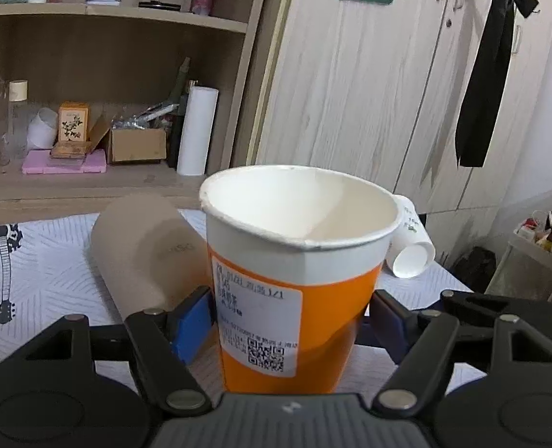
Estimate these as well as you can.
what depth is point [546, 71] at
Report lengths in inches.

39.8 inches.

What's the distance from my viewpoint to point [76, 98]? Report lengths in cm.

70.3 centimeters.

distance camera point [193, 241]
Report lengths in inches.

8.4 inches.

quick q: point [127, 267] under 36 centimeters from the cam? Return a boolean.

True

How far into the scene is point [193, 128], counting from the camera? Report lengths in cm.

67.4 centimeters.

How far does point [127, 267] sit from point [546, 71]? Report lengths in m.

1.523 meters.

